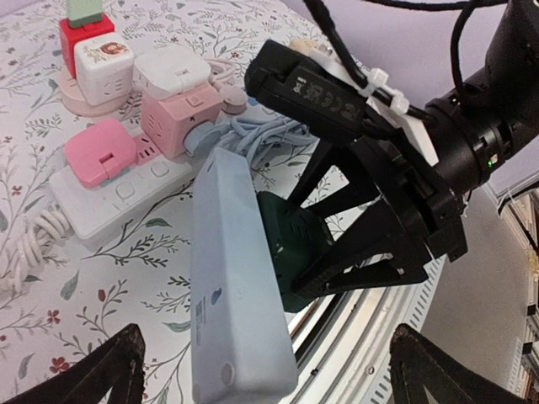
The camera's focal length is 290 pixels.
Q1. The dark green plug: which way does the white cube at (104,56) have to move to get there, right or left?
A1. Right

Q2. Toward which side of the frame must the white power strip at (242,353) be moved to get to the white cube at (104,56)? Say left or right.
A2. Left

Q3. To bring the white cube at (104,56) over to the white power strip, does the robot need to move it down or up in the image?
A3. Down

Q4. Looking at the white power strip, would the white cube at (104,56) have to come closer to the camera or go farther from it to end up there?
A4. Closer

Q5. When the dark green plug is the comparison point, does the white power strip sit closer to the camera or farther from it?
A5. Closer

